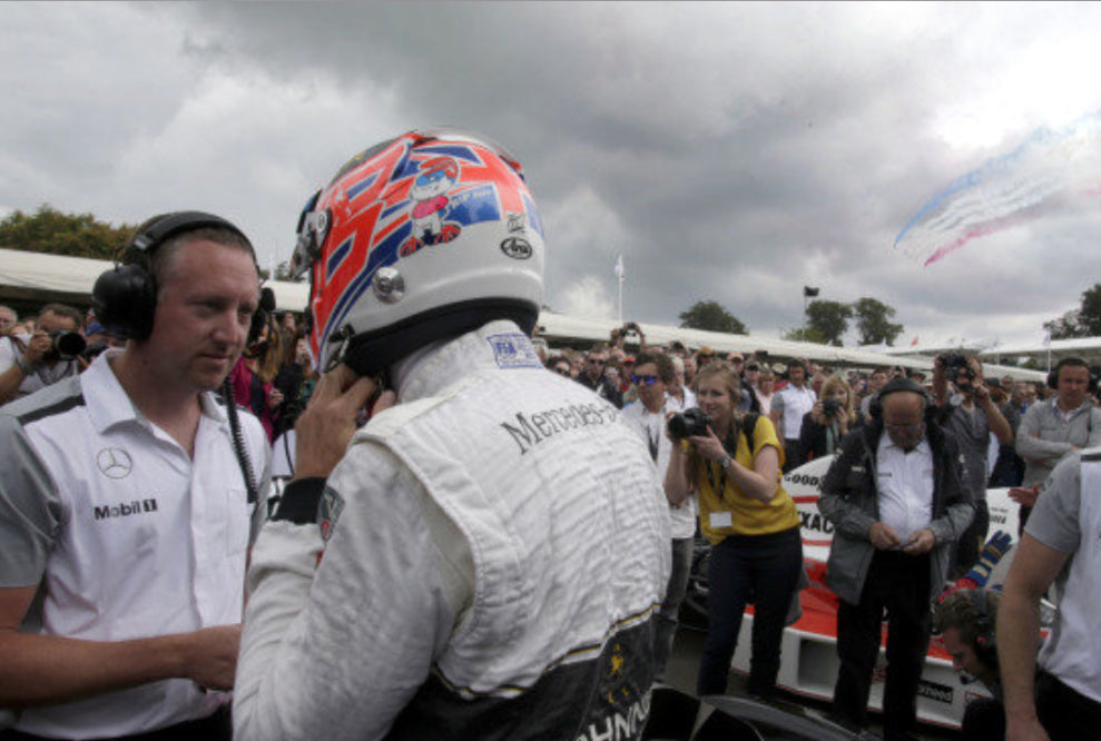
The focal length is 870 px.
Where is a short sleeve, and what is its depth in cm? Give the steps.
Position in the image: (1059, 507)
Endpoints: (1050, 546), (1072, 455)
Span in the image = √((1072 - 1050)² + (546 - 455)²) = 94 px
Real span ≈ 24.4 cm
Distance = focal length · real span / span in the image = 870 · 24.4 / 94 = 225.8 cm
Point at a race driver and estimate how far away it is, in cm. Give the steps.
Position in the image: (446, 492)
Endpoints: (424, 131), (469, 737)
Span in the image = √((469 - 424)² + (737 - 131)²) = 608 px
Real span ≈ 95.0 cm
Distance = focal length · real span / span in the image = 870 · 95.0 / 608 = 135.9 cm
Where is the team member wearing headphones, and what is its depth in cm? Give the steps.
Position in the image: (892, 545)
Endpoints: (885, 735), (905, 378)
Span in the image = √((905 - 885)² + (735 - 378)²) = 358 px
Real span ≈ 152.0 cm
Distance = focal length · real span / span in the image = 870 · 152.0 / 358 = 369.4 cm
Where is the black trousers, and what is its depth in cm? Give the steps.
Position in the image: (903, 640)
Endpoints: (865, 724), (898, 551)
Span in the image = √((898 - 865)² + (724 - 551)²) = 176 px
Real span ≈ 74.4 cm
Distance = focal length · real span / span in the image = 870 · 74.4 / 176 = 367.8 cm
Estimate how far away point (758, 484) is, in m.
3.802
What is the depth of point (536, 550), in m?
1.320
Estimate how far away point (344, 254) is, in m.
1.616
